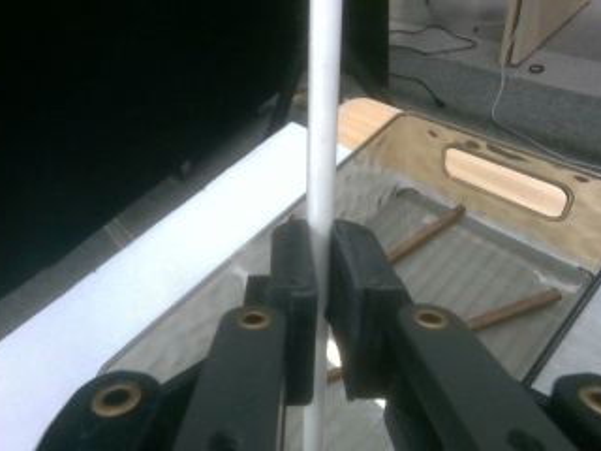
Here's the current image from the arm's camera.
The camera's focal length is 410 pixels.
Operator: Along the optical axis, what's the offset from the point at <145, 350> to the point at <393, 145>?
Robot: 0.084m.
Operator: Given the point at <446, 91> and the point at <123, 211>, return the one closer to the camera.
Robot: The point at <123, 211>.
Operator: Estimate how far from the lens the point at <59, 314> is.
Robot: 0.333m.
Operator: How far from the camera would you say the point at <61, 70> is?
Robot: 0.954m.
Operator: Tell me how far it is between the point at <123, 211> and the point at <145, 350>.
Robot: 1.194m.
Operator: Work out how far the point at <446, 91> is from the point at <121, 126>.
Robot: 1.172m.
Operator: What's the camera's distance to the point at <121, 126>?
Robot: 1.151m.
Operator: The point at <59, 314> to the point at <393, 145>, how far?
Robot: 0.304m.
